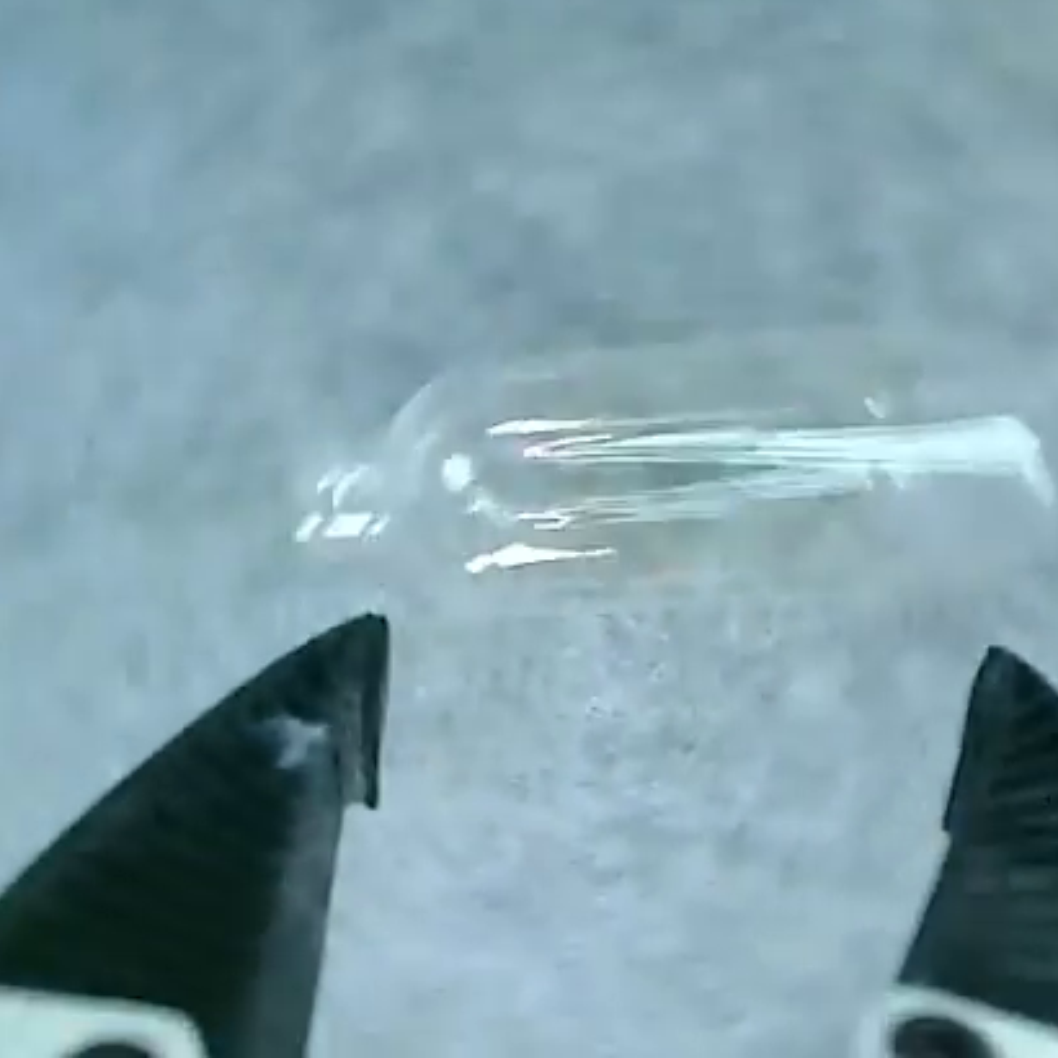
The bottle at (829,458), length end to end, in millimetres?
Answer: 133
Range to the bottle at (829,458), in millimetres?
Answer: 212
